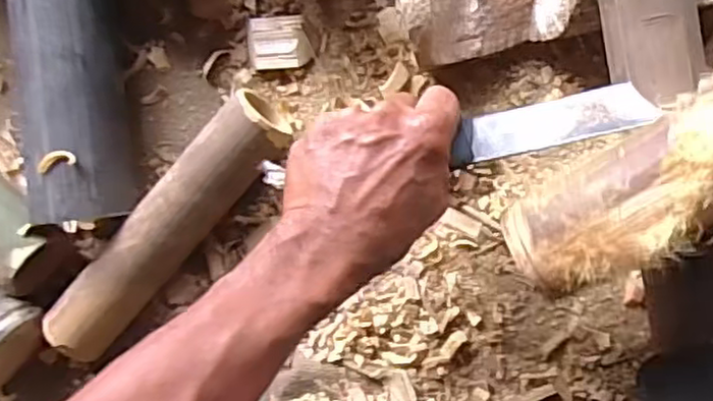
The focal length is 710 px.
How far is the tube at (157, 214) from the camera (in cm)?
54.3
